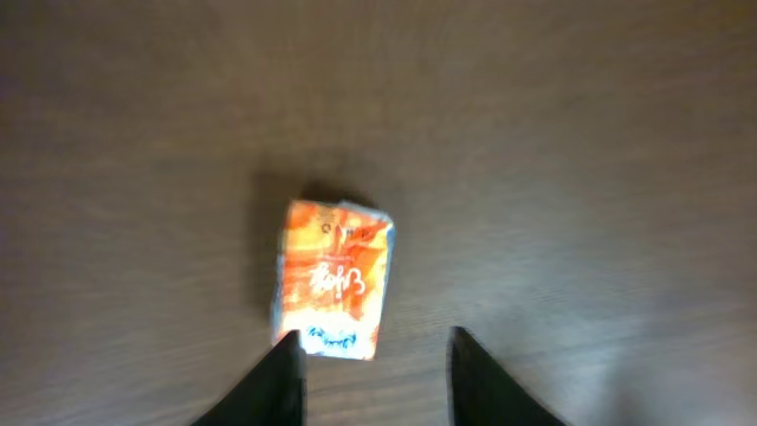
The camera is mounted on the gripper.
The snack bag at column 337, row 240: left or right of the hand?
Left.

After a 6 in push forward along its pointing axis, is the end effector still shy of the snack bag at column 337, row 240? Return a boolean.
False

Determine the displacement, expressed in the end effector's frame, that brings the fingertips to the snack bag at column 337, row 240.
0.8 in left, 0.8 in down and 3.6 in forward.

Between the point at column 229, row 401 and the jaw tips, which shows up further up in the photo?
The jaw tips.

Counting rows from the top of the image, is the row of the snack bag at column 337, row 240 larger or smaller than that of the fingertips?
Smaller.

